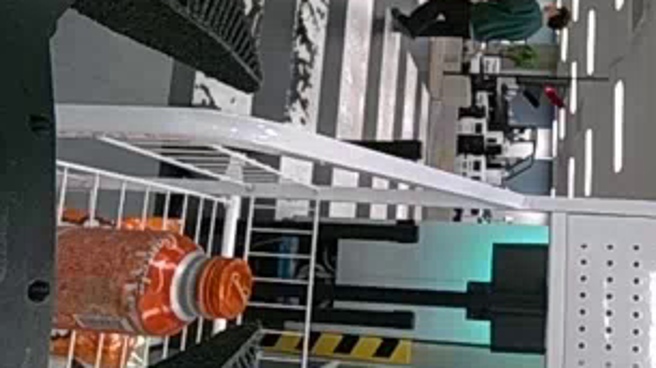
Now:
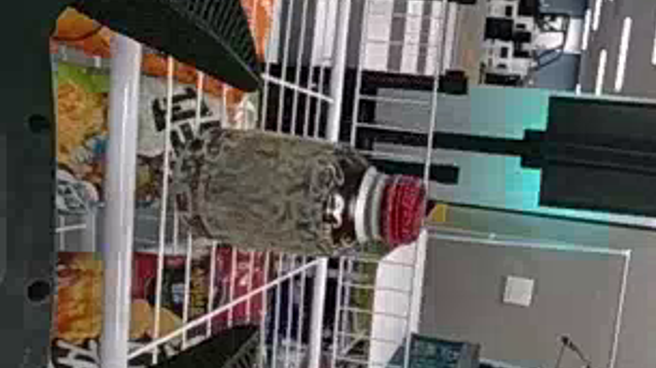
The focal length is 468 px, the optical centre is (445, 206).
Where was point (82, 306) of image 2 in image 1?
out of view
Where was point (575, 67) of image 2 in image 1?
[548, 172]
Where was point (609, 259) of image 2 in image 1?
out of view
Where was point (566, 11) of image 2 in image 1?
[533, 124]
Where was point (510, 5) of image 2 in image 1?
[480, 122]
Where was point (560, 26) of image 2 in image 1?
[529, 137]
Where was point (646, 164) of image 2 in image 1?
hidden
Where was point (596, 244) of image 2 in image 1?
out of view
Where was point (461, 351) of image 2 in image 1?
out of view
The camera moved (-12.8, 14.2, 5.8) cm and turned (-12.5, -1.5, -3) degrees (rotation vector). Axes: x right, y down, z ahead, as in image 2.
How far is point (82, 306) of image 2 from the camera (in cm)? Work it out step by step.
Match in image 1: out of view, so can't triangulate
Depth ≈ 42.0 cm
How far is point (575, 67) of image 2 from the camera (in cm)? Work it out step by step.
Match in image 1: (548, 172)
Lens distortion: small
Without the rotation = (548, 172) rotated by (12.5, 1.5, 3) degrees = (570, 72)
Disparity in x = 570 - 575 = -5 px, too small to triangulate
Depth ≈ 858.8 cm
